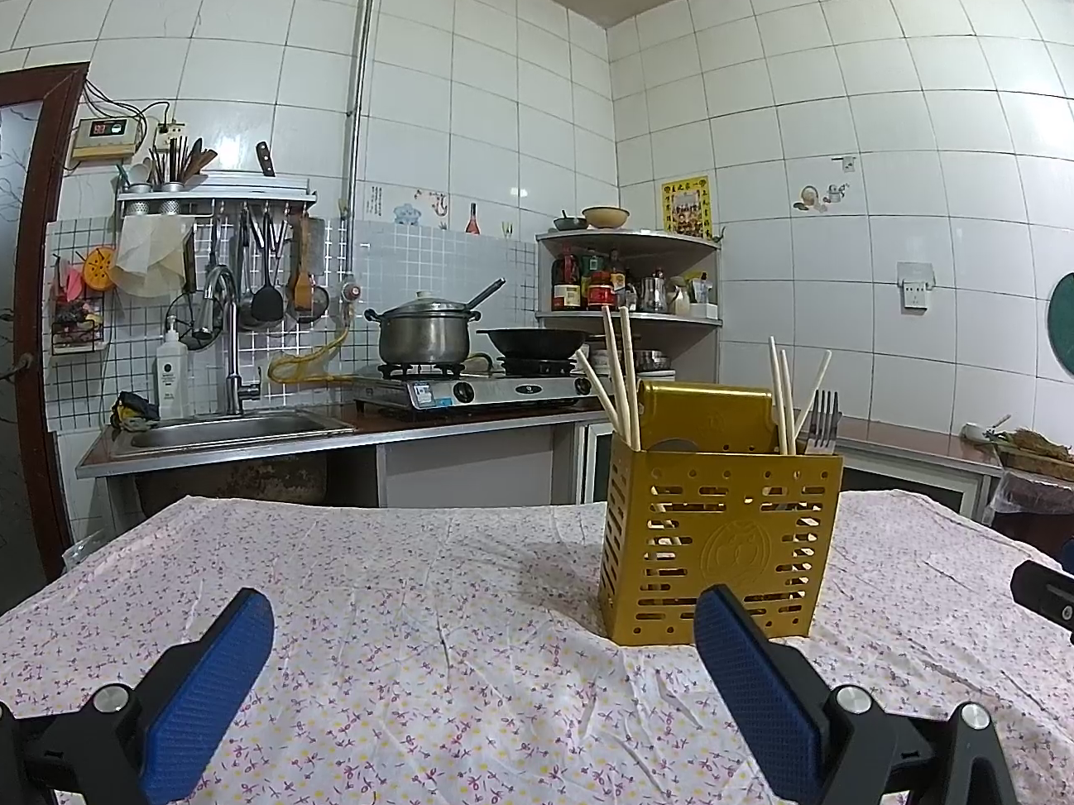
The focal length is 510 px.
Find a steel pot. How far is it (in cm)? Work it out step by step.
Position in the image: (423, 331)
Edges: (434, 296), (446, 363)
Apparent span = sqrt((446 - 434)^2 + (363 - 296)^2) = 68 px
Real span ≈ 18.3 cm
Depth = focal length * real span / apparent span = 510 * 18.3 / 68 = 137.2 cm
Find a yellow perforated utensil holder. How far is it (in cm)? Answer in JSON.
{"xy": [708, 506], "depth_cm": 28.8}
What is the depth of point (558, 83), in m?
1.905
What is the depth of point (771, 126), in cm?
150.8
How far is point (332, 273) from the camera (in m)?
1.483
